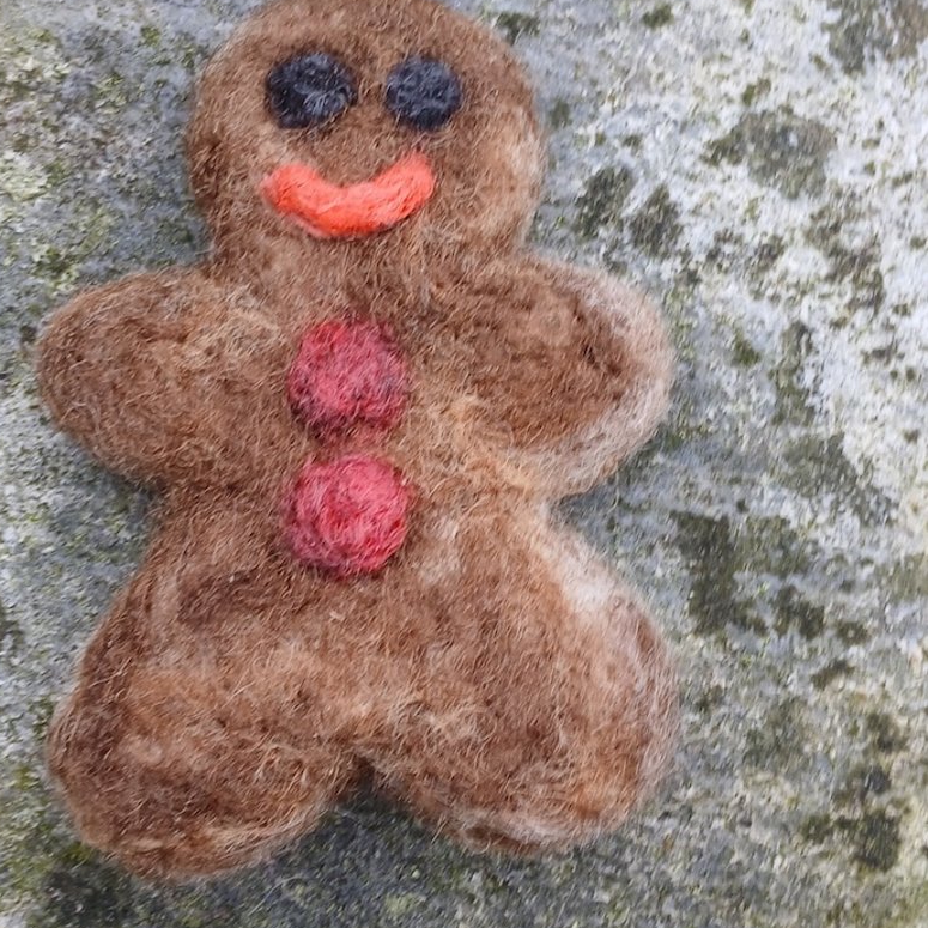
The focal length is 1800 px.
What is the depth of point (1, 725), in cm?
21.2
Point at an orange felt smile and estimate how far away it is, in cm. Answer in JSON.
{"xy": [349, 198], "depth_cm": 19.5}
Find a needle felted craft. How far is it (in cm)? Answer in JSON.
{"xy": [363, 465], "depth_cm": 19.3}
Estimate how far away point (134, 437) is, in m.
0.195
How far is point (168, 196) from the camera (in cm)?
21.6
